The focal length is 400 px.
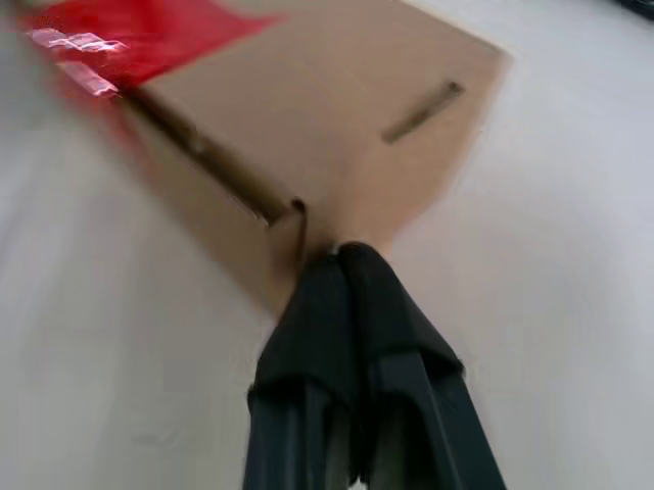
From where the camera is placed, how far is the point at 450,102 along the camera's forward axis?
0.101 meters

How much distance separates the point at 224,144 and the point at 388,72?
47mm

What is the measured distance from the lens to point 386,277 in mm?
73

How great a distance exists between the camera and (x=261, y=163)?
3.01 inches

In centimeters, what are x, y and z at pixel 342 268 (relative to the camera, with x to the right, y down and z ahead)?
(0.4, 0.5, 7.8)

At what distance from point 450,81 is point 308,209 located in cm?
5.7

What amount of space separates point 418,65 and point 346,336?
0.075m

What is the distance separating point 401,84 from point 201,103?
4.7 centimetres

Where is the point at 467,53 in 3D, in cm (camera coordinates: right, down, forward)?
(4.1, -5.2, 11.1)

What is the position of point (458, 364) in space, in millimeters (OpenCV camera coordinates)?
(22, 19, 63)

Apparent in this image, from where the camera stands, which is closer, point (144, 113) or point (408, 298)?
point (408, 298)

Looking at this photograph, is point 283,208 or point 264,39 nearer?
point 283,208

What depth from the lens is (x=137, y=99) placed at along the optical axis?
0.302ft

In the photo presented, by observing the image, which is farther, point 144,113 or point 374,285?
point 144,113

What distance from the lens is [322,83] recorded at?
3.77 inches

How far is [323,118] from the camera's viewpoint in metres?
0.088

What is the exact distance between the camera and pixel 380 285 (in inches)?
2.77

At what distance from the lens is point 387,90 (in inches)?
3.79

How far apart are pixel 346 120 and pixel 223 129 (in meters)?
0.026

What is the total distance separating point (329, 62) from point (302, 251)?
0.050 m

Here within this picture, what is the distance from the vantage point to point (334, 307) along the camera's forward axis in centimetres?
6.7
